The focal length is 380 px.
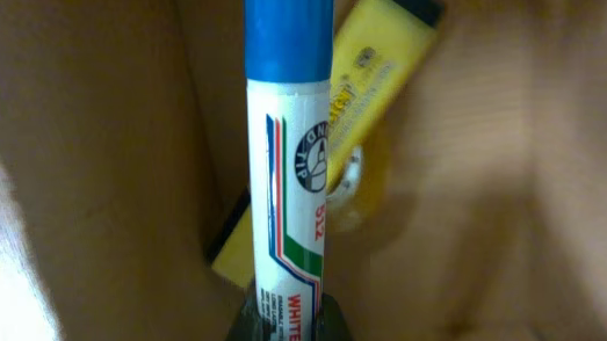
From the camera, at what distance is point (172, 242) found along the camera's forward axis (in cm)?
12.8

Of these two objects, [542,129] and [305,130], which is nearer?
[305,130]

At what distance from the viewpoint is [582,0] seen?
0.444 feet

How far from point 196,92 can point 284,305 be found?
4.23 inches

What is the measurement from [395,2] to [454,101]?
0.052 m

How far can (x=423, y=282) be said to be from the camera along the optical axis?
0.565 ft

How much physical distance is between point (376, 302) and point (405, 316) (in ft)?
0.051

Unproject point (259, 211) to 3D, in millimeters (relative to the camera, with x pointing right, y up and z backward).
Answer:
(-9, -8, -74)

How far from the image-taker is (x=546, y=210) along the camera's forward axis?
158 mm

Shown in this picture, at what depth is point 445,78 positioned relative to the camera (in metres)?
0.149

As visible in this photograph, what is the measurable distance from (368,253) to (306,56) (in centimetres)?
12.5

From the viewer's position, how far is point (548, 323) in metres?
0.170

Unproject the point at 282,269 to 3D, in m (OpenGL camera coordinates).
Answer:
(-0.004, -0.020, -0.076)

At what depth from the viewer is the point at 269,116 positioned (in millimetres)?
67

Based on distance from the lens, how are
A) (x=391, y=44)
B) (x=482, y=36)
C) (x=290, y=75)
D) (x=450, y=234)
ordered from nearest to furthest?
(x=290, y=75) < (x=391, y=44) < (x=482, y=36) < (x=450, y=234)

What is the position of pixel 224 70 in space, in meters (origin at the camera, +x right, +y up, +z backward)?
(-0.033, 0.041, -0.155)

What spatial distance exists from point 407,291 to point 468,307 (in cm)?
2.9

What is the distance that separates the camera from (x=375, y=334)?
0.181 meters

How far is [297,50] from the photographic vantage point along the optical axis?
2.47 inches

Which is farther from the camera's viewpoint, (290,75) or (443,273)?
(443,273)

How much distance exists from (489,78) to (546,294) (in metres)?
0.100

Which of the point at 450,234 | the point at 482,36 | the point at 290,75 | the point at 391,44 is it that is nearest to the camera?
the point at 290,75

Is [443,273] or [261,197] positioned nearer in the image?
[261,197]
